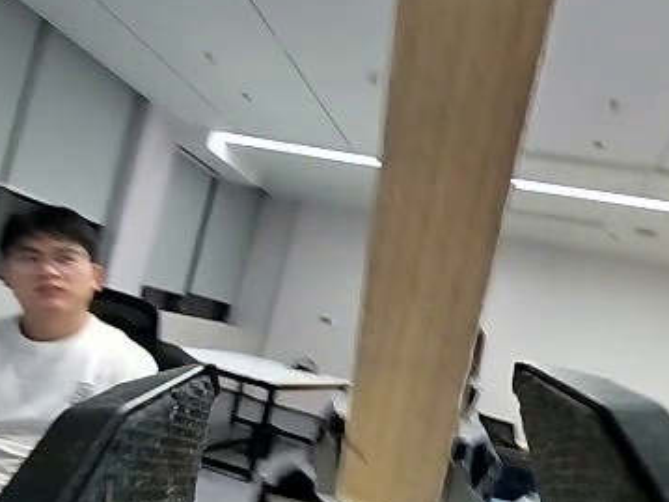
> Guess how far the point at (170,501) is from the lens.
Options: 0.043m | 0.024m | 0.079m
0.079m
> Report the depth value at the point at (446,439).
Options: 0.037m | 0.076m | 0.158m
0.158m
> How far off is the point at (64,290) from whoever took this picture?
Options: 1.210m | 0.674m
1.210m
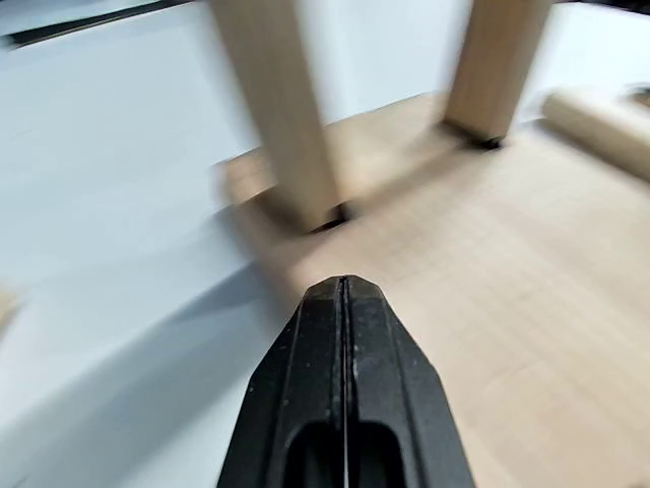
> Guess how far the point at (382,189) is from the lens.
Options: 0.142m | 0.266m
0.142m
> Report the depth value at the point at (523,32).
Options: 0.143m | 0.309m | 0.210m
0.143m
> How far off is the point at (243,403) from whoever took this picture?
Options: 0.058m | 0.028m | 0.119m | 0.244m
0.058m
